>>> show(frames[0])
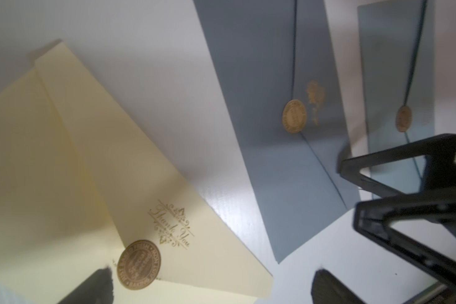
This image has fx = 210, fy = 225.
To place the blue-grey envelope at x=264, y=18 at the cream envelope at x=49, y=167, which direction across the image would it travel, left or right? Left
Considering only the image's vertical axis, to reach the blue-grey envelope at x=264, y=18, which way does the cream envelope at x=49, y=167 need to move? Up
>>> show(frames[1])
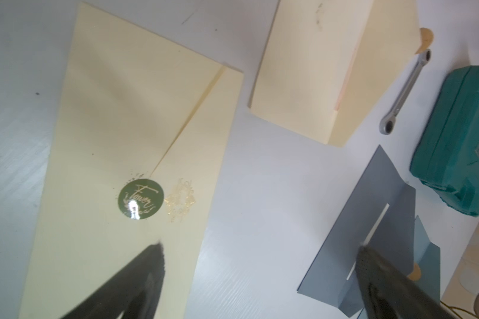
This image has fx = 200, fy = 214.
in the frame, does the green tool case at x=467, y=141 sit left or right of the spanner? Right
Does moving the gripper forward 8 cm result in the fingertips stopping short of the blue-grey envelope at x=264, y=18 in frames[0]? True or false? True
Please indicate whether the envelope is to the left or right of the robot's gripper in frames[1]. Left
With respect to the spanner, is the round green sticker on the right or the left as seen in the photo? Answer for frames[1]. Left
